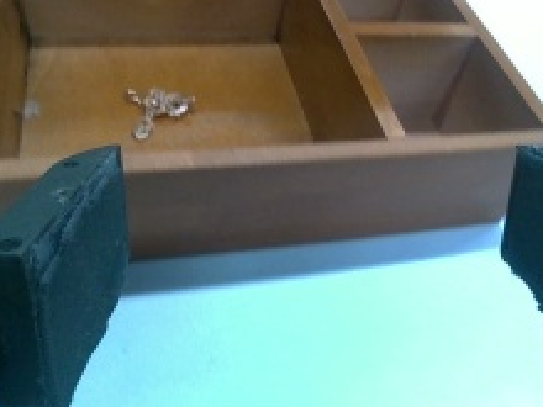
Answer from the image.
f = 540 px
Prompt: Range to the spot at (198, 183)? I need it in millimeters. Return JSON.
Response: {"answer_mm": 157}

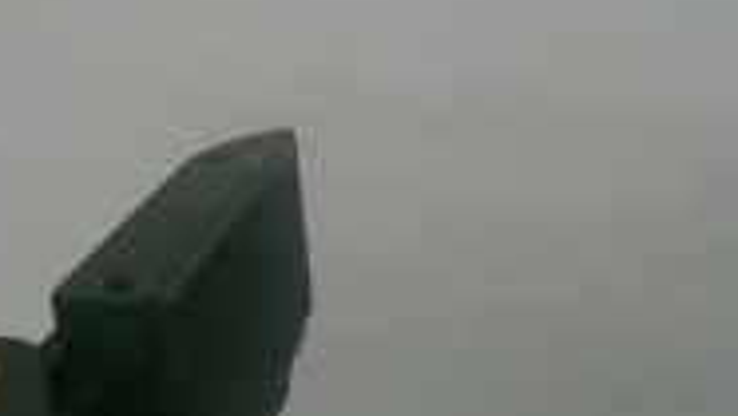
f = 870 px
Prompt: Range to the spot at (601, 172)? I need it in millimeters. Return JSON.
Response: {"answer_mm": 172}

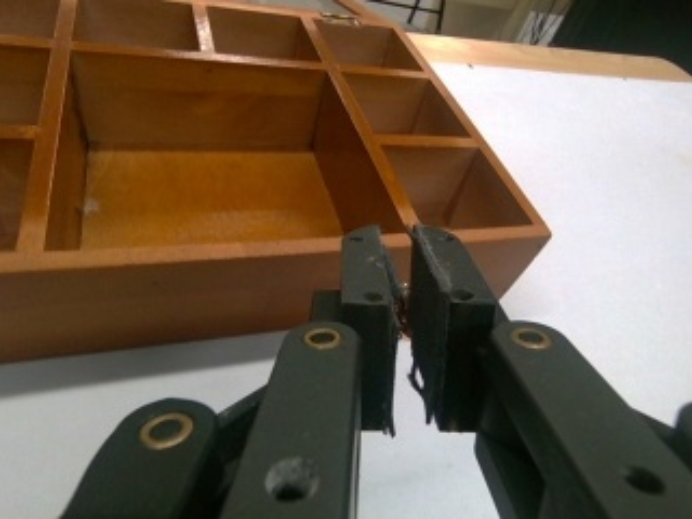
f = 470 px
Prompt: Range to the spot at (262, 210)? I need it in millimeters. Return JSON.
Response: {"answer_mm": 238}

